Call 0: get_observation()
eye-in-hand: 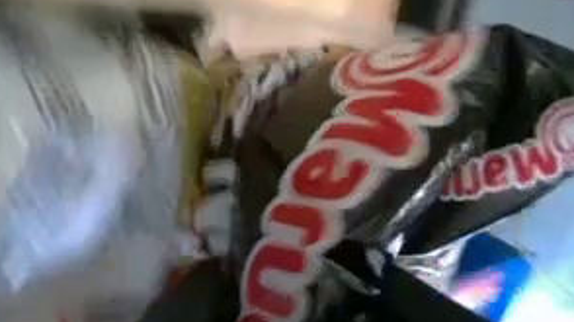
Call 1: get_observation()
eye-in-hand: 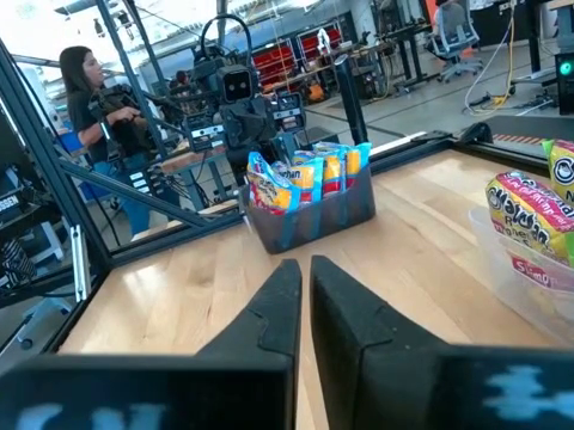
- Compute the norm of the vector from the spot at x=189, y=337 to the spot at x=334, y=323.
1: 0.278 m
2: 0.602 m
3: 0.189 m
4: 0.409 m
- 4
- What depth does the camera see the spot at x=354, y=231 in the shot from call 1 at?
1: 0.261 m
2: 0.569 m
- 2
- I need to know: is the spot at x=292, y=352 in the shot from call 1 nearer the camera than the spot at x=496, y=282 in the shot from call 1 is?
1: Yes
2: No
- 1
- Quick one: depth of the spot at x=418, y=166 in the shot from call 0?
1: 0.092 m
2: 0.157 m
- 1
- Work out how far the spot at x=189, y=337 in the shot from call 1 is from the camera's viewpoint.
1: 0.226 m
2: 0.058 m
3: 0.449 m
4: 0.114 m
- 3
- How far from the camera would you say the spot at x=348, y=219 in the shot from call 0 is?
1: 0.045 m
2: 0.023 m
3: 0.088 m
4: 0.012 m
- 3
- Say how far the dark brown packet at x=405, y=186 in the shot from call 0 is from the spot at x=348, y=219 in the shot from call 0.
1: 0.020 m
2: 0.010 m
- 2
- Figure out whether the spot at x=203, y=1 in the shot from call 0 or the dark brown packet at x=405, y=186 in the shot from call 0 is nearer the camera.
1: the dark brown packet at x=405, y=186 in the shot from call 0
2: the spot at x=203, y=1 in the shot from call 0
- 1
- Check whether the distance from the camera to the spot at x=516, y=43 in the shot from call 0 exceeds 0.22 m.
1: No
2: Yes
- 1
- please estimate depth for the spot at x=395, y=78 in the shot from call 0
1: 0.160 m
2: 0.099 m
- 2
